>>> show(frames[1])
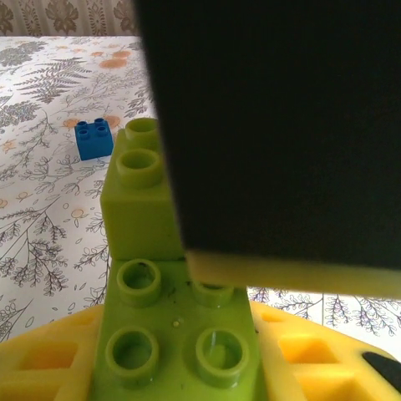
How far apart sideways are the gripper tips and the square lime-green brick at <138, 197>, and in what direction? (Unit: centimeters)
0.8 centimeters left
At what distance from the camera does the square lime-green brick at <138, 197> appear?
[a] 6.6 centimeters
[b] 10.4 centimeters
a
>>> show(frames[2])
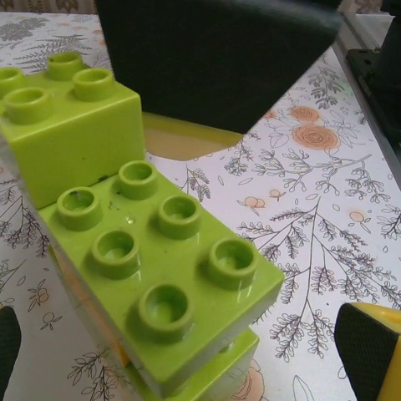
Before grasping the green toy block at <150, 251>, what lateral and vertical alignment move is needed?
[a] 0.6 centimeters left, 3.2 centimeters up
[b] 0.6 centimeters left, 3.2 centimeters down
a
